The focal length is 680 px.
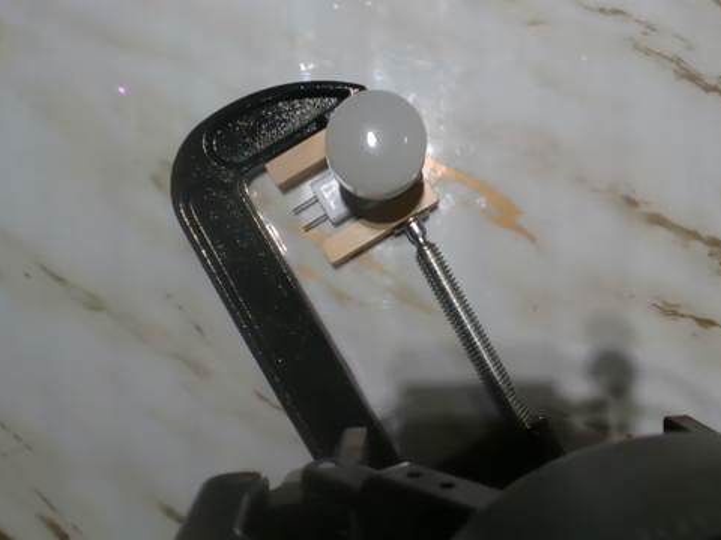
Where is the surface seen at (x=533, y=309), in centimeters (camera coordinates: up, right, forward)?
(-2.5, 10.9, 42.2)

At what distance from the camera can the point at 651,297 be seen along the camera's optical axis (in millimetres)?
419

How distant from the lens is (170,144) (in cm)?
43.0

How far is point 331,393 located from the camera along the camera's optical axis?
41.9 cm

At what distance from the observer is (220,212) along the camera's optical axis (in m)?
0.419

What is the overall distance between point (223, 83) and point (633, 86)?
254 mm

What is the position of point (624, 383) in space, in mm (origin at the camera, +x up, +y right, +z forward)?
(-71, 166, 421)

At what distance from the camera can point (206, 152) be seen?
415mm

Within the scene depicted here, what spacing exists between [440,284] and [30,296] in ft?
0.840

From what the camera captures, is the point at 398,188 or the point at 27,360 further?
the point at 27,360

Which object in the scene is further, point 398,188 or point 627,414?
point 627,414

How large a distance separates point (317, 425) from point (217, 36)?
9.78 inches

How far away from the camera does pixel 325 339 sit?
41.9 cm

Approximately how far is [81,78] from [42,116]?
3.4 cm

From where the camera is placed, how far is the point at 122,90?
43.1 cm

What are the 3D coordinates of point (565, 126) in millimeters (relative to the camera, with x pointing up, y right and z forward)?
(89, 128, 418)

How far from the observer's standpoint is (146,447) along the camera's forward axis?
435mm

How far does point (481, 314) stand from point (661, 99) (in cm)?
17.4

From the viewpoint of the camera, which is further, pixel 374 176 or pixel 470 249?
pixel 470 249

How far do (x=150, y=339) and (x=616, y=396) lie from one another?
0.295 meters

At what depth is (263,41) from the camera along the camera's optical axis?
426 mm
